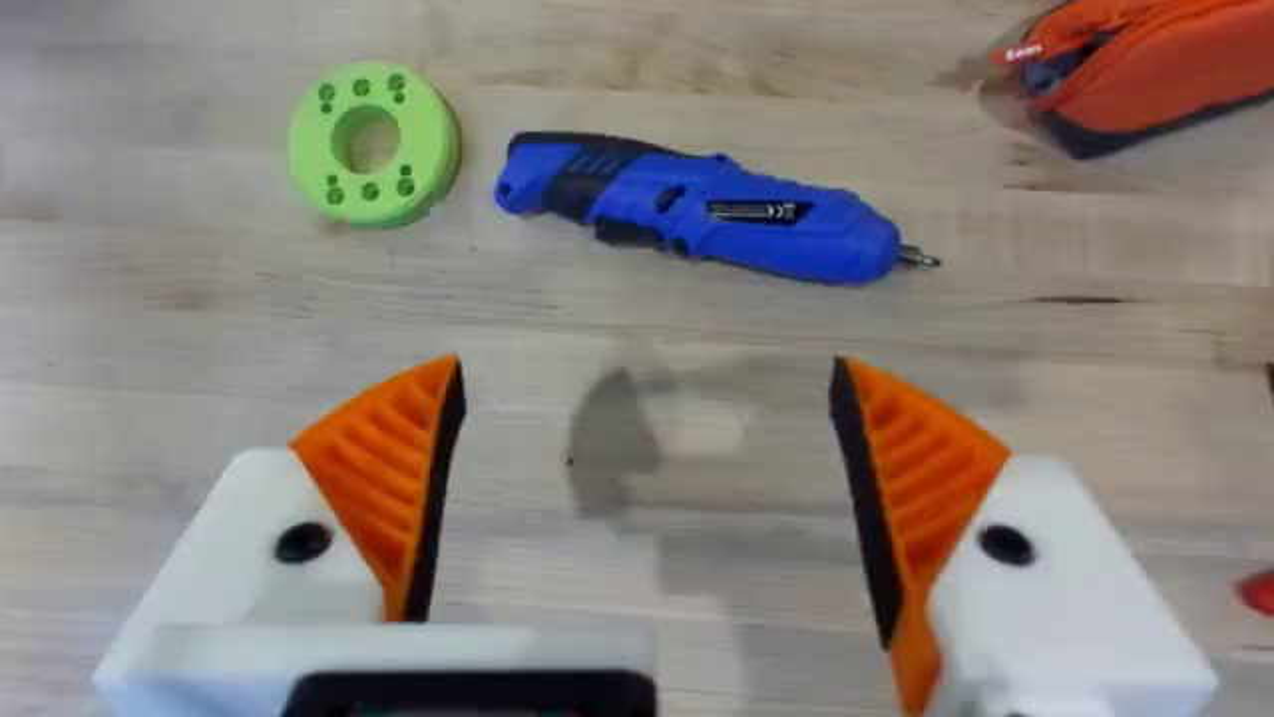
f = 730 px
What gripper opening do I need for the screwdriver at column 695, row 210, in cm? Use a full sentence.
The real width of the screwdriver at column 695, row 210 is roughly 5.1 cm.
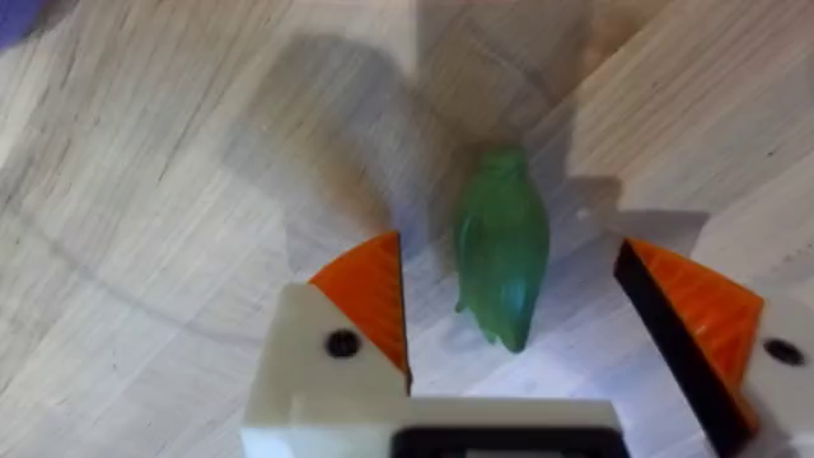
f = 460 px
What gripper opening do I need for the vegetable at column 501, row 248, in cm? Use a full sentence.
The real width of the vegetable at column 501, row 248 is roughly 3.9 cm.
